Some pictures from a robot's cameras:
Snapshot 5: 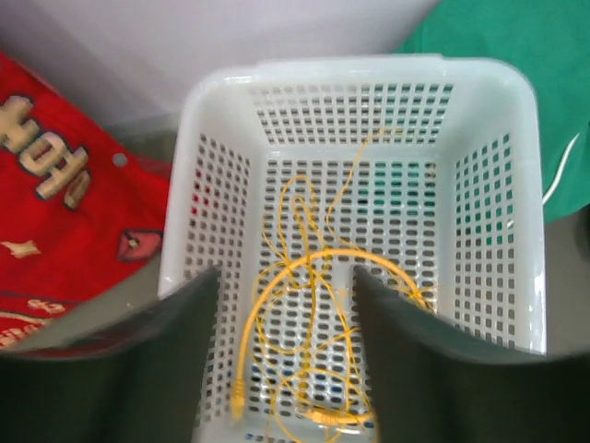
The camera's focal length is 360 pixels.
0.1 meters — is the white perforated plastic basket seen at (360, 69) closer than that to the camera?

nope

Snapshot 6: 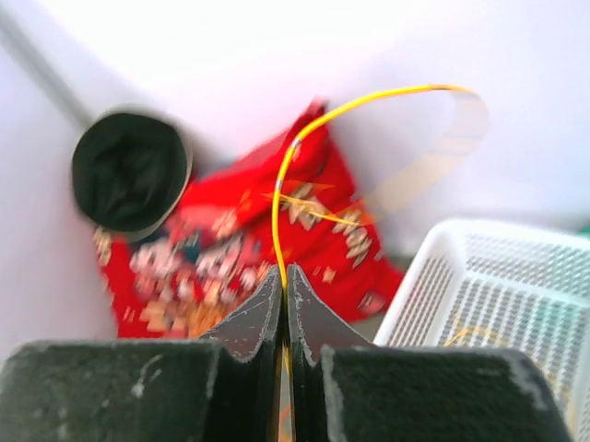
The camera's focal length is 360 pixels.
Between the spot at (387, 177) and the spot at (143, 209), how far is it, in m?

0.467 meters

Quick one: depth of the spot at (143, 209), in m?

0.704 meters

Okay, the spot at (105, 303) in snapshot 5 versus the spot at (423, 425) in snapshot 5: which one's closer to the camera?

the spot at (423, 425) in snapshot 5

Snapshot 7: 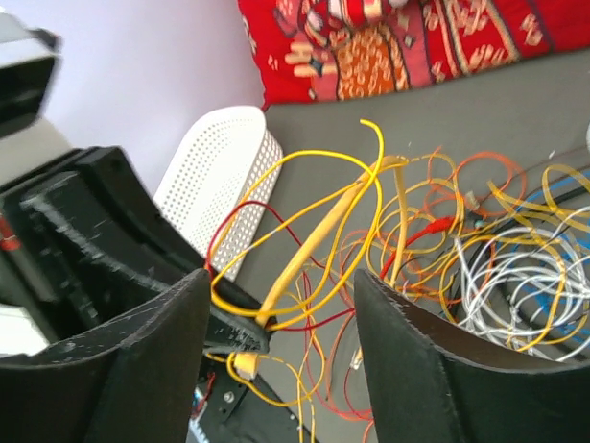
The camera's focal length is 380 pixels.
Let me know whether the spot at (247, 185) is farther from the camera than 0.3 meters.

yep

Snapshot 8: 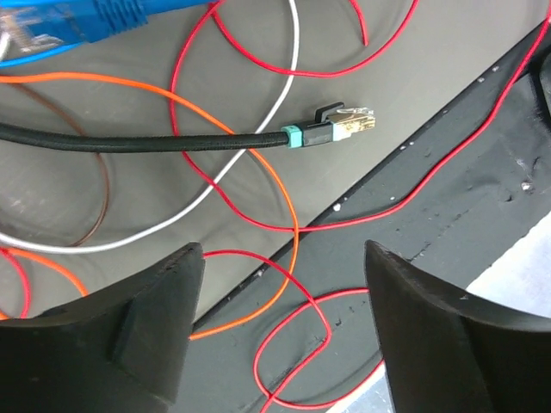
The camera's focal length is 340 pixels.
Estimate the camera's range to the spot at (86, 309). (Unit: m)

0.076 meters

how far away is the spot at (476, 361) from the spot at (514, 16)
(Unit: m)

0.188 meters

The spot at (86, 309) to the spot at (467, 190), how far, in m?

0.201 meters

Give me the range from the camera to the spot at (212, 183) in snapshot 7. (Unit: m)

0.770 meters

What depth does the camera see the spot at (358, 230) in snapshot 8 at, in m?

0.185 meters

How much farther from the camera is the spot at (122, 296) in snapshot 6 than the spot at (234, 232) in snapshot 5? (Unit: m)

0.410 meters

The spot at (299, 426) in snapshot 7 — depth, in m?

0.444 meters

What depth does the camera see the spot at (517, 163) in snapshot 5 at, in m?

0.247 meters

